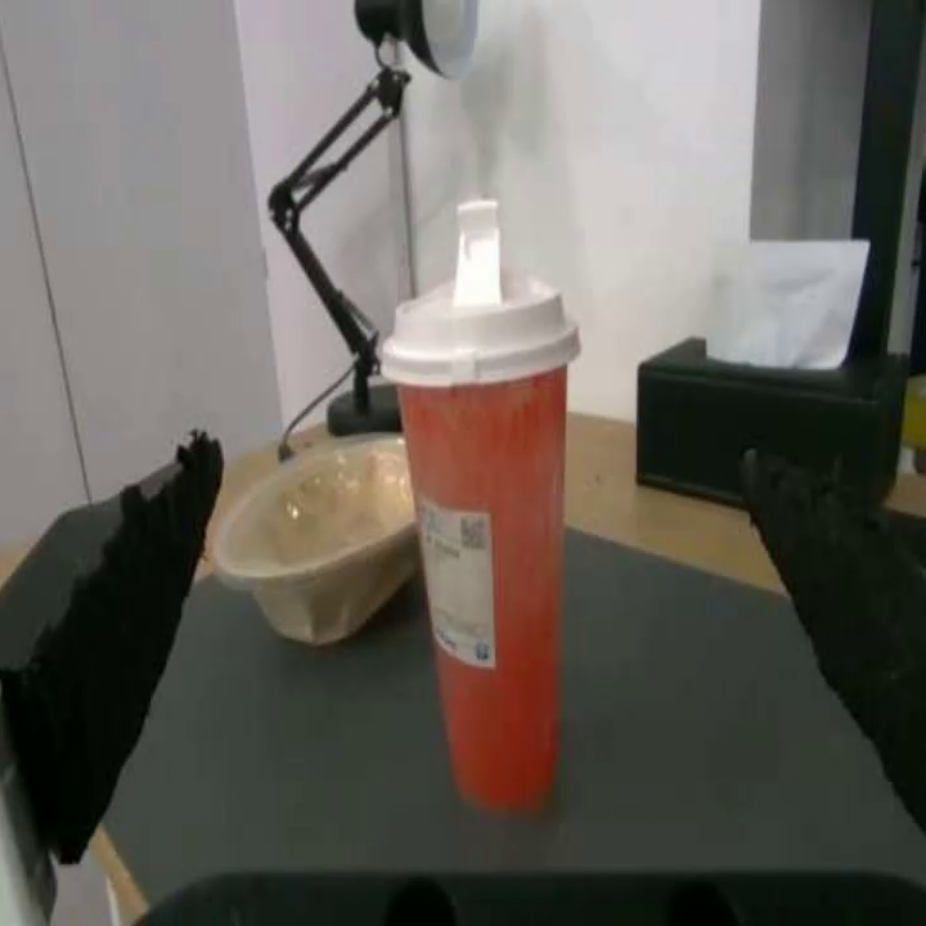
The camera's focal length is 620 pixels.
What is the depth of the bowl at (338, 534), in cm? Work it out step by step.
Actual size ≈ 13.2 cm
Edge pixels: (274, 473), (395, 590)
Size in the image = √((395 − 274)² + (590 − 473)²) = 168 px
Depth = focal length × actual size ÷ size in the image = 620 × 13.2 ÷ 168 = 48.7 cm
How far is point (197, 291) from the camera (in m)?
1.19
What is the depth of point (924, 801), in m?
0.09
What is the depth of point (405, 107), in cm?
98.8
